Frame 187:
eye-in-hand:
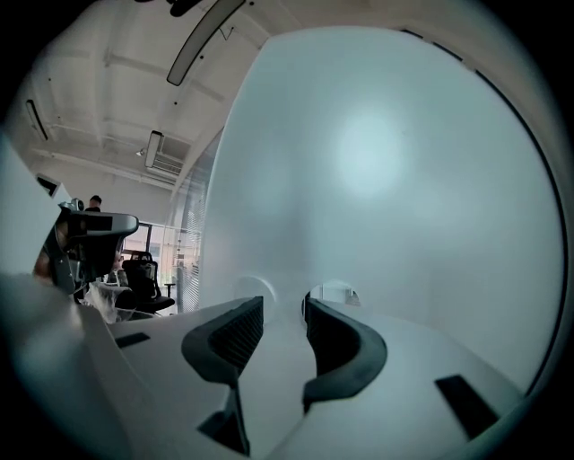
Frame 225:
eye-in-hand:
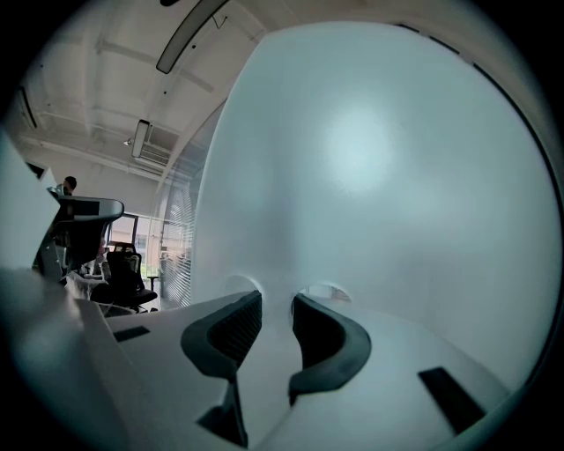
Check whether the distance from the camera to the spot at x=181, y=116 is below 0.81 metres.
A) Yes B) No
B
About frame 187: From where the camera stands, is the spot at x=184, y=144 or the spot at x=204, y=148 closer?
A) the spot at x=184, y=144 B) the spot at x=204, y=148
B
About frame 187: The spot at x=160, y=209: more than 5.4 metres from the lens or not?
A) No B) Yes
A
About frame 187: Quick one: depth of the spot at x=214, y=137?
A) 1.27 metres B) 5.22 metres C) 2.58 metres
A
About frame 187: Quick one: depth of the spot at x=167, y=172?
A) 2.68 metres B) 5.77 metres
A
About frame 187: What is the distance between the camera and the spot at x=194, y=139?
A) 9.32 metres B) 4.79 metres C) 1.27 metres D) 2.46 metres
D
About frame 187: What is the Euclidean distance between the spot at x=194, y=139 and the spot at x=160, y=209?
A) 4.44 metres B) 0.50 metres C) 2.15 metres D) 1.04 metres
C
